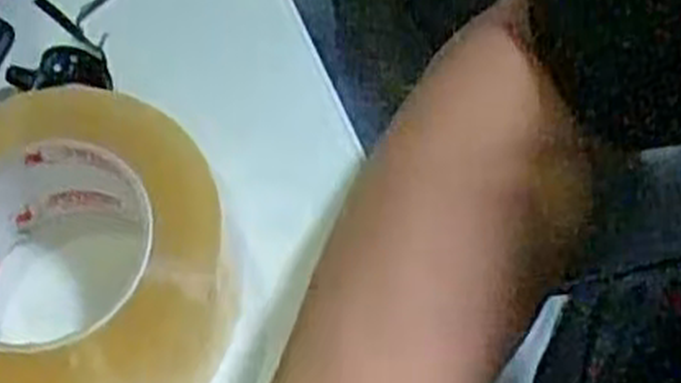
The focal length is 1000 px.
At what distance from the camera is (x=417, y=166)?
13.58 inches

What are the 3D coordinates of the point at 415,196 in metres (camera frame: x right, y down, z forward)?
(0.025, 0.002, 0.339)

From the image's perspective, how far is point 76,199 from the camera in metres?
0.386

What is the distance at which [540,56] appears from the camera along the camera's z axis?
36.1 cm

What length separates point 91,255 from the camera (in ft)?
1.249

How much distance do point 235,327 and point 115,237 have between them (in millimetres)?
63

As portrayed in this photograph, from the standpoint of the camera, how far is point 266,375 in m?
0.358

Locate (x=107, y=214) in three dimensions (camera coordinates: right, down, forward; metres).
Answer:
(-0.092, 0.009, 0.388)

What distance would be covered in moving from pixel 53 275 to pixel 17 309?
19 millimetres

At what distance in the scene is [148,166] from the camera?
350 millimetres

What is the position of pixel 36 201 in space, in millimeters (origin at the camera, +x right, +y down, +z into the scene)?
(-119, 4, 382)

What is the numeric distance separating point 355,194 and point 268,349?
65mm

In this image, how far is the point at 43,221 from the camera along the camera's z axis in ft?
1.272

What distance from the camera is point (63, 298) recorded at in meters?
0.370

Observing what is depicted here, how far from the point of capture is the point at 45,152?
1.174ft
